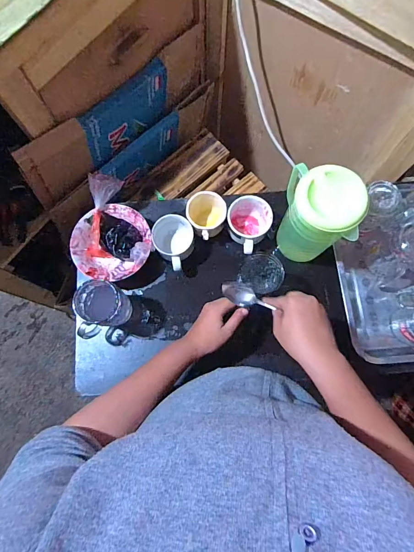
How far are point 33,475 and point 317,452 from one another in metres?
0.257

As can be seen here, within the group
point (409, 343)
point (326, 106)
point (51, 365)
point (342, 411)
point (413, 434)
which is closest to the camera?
point (342, 411)

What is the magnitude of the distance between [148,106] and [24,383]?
1268mm

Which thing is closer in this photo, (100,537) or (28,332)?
(100,537)

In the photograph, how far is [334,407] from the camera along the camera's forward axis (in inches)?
15.72

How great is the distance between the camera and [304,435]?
0.941ft

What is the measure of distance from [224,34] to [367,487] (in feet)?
2.954

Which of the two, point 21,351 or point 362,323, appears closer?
point 362,323

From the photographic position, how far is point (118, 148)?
74.4 cm

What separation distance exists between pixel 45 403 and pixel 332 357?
4.510ft

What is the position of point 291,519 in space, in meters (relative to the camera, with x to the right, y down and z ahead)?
(0.055, 0.159, 0.215)

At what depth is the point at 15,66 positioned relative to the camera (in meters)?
0.494

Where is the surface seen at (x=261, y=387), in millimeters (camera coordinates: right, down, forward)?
(72, 147, 435)

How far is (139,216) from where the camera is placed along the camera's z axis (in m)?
0.660

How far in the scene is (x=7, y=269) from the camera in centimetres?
74.0

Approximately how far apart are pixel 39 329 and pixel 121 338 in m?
0.961

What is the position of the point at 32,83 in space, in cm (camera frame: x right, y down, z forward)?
(-27.9, -30.8, 52.7)

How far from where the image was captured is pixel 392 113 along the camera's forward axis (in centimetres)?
69.0

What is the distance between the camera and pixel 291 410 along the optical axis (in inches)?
14.51

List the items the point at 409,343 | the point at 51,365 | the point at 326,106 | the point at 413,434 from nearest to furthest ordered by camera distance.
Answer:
1. the point at 409,343
2. the point at 326,106
3. the point at 413,434
4. the point at 51,365

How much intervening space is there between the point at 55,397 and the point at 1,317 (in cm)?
43.1

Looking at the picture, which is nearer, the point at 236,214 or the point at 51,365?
the point at 236,214

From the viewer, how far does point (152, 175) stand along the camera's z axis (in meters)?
0.880
